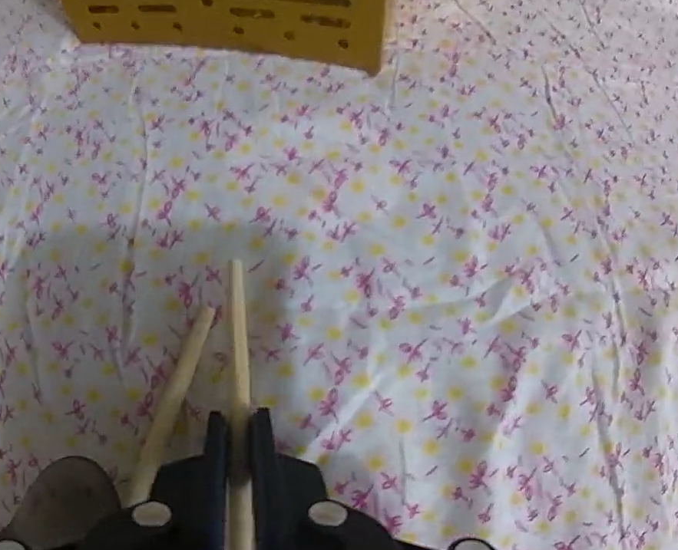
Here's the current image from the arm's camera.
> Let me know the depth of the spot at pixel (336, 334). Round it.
~14 cm
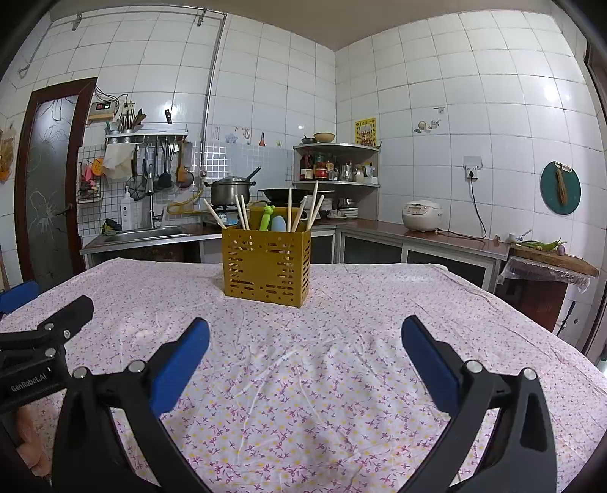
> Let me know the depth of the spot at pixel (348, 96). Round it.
~197 cm
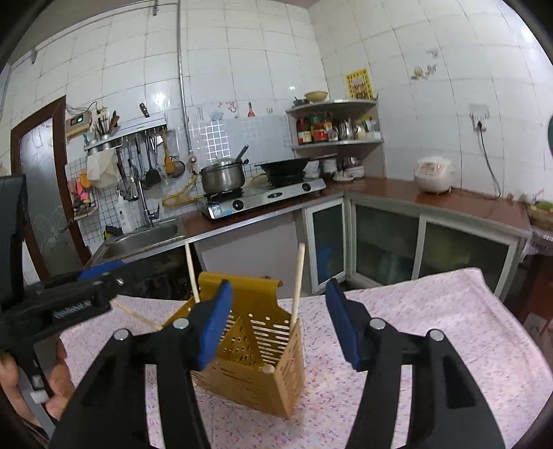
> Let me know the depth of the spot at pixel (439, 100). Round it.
~90 cm
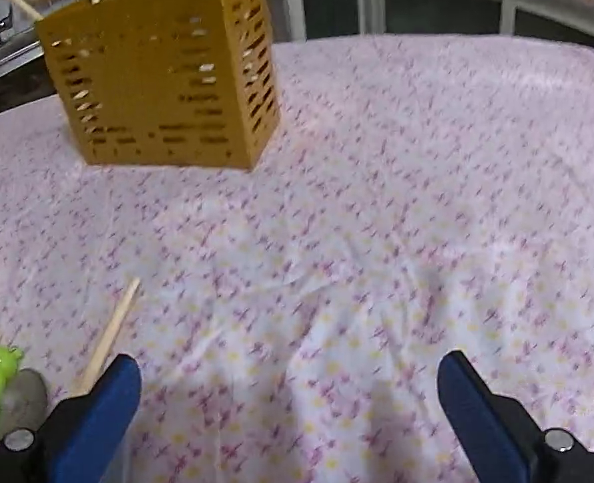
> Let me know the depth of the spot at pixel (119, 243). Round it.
~23 cm
